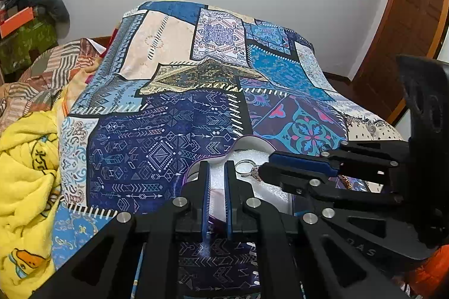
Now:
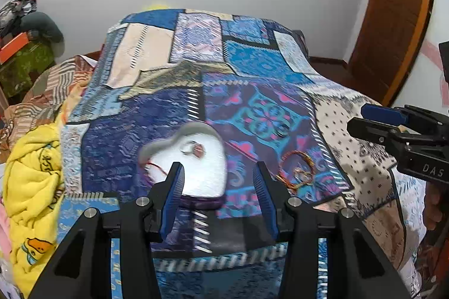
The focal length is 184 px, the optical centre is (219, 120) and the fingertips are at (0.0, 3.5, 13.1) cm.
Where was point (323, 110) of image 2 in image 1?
[354, 132]
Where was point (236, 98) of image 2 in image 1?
[280, 110]
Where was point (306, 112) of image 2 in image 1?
[342, 133]
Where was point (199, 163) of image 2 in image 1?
[260, 187]
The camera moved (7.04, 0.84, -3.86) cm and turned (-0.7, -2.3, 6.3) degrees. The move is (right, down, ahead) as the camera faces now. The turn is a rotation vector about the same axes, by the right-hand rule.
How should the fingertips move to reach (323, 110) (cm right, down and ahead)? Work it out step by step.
Match in image 1: (354, 132)
Lens distortion: too large to triangulate
Estimated depth ≈ 30.6 cm
Right of the camera ≈ 19.6 cm
Down from the camera ≈ -1.9 cm
From the fingertips = (right, down, depth) - fingertips = (19.6, -1.9, 30.6) - (0.0, 3.5, 13.1) = (19.6, -5.4, 17.5) cm
Between the fingers? no
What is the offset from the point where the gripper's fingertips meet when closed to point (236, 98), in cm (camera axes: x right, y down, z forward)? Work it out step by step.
Match in image 1: (280, 110)
Lens distortion: small
Corrected for the turn = (280, 110) rotated by (0.7, 2.3, -6.3) degrees = (287, 100)
Disparity in x = 287 - 236 = 51 px
Pixels from centre = 287 - 219 = 68 px
Depth = (focal length * move right - pixels from centre * move ahead) / disparity = (184 * 7.04 - 68 * (-3.86)) / 51 = (1295.36 - (-262.48)) / 51 = 1557.84 / 51 = 30.5 cm
Right of the camera ≈ 2.9 cm
Down from the camera ≈ -3.8 cm
From the fingertips = (right, down, depth) - fingertips = (2.9, -3.8, 30.5) - (0.0, 3.5, 13.1) = (2.9, -7.3, 17.4) cm
Between the fingers? no
